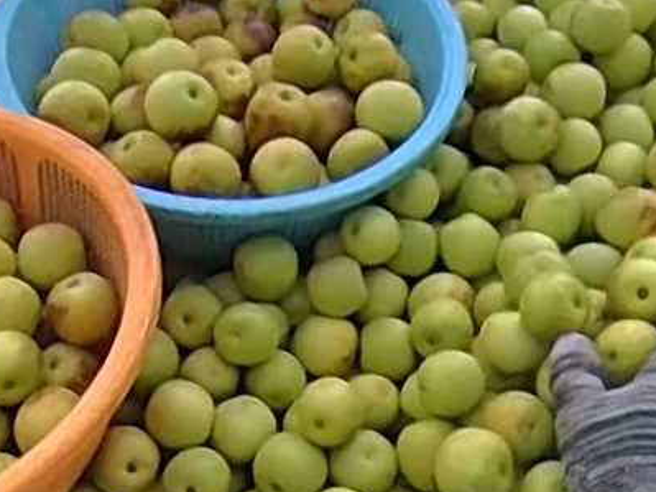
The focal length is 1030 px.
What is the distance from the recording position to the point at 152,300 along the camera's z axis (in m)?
0.436

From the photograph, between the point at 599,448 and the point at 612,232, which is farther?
the point at 612,232

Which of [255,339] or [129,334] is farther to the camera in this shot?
[255,339]

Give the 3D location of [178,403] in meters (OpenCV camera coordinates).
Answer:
(-0.072, 0.076, 0.491)

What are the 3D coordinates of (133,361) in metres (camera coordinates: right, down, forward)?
(-0.080, 0.048, 0.422)

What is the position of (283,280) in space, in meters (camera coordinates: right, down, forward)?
(-0.024, 0.018, 0.541)

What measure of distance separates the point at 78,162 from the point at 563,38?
307 mm

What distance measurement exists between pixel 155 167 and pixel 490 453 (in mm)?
222

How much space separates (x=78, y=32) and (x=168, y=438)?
0.259 meters

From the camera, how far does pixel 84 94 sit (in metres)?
0.542

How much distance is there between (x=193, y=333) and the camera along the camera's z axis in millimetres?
522

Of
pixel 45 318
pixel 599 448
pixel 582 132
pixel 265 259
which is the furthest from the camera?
pixel 582 132

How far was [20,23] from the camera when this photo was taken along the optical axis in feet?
1.967

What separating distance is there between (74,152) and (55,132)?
0.047 ft

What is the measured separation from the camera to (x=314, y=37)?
1.958 feet

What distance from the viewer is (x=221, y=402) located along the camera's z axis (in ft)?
1.657

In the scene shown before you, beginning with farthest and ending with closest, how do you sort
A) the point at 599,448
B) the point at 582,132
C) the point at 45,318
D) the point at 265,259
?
the point at 582,132 → the point at 265,259 → the point at 45,318 → the point at 599,448

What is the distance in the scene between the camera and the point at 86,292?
19.00 inches

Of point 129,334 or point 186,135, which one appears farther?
point 186,135

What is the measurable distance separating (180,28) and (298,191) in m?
0.175

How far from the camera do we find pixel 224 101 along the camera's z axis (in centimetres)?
55.9

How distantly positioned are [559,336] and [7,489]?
248 millimetres

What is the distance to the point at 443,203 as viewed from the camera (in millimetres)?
589
